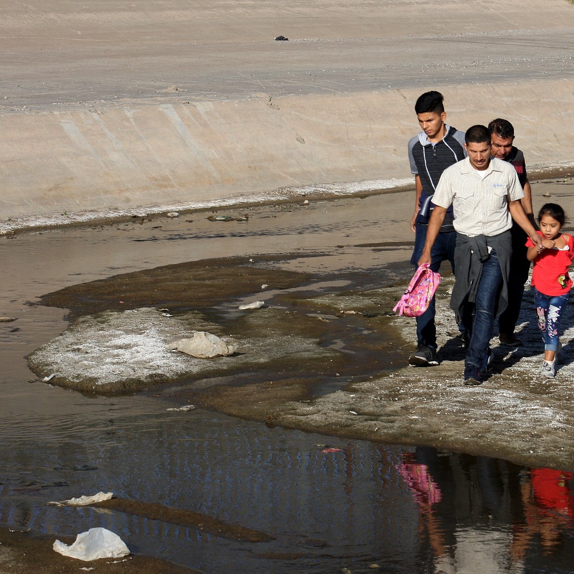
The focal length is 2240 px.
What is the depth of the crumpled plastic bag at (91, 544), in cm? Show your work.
Endpoints: (53, 548), (123, 541)
True size ≈ 31.3 cm
Size in pixels = √((123 − 53)² + (548 − 541)²) = 70 px
Depth = focal length × true size ÷ size in pixels = 2240 × 31.3 ÷ 70 = 1001.6 cm
